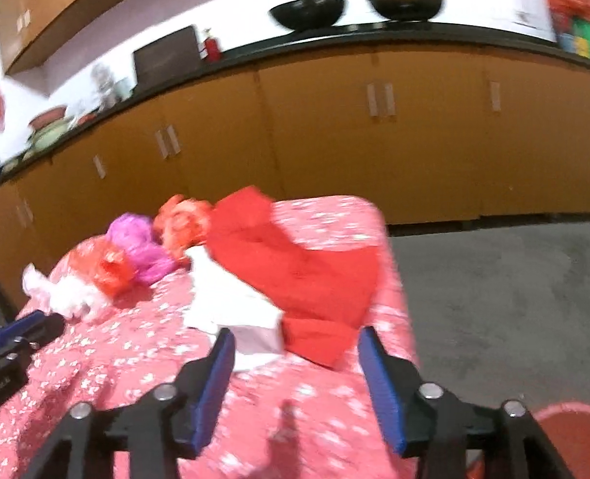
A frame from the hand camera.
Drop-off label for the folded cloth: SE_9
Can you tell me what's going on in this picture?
Robot grippers reach over a table with a red patterned cover, where red and white cloths and some crumpled colourful items lie, with brown cabinets behind.
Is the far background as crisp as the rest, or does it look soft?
Slightly soft and blurry
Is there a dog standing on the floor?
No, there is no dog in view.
Camera-to-point at pixel (314, 266) range (m)? Answer in a sentence.
The range from the camera to the point at pixel (314, 266) is 0.247 metres.
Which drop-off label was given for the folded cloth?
SE_9
